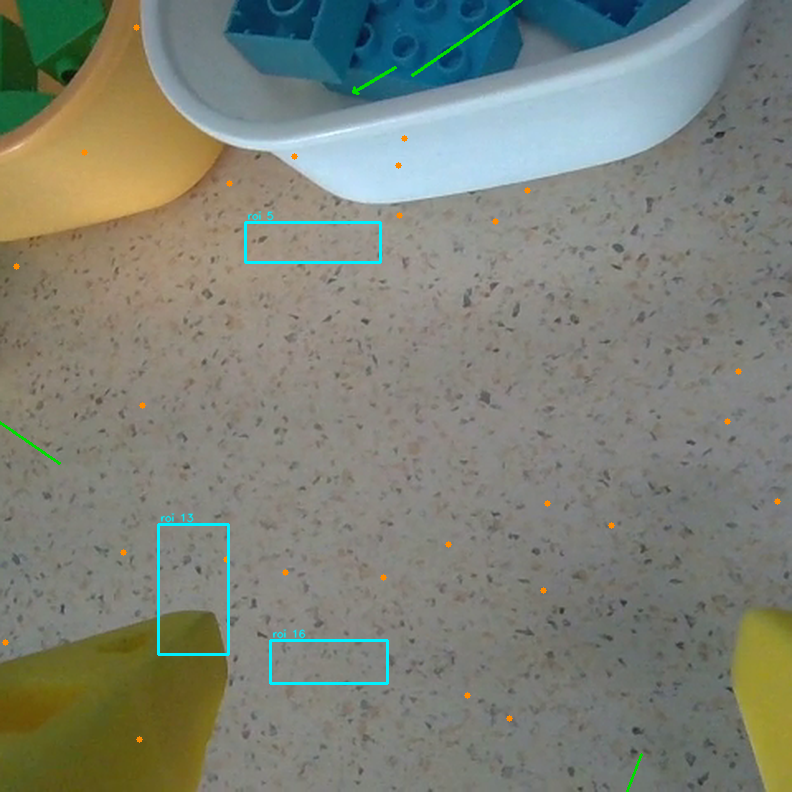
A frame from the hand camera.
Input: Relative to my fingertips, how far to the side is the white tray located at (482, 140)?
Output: right: 0.2 centimeters
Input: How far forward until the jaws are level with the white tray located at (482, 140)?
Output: about 10.1 centimeters
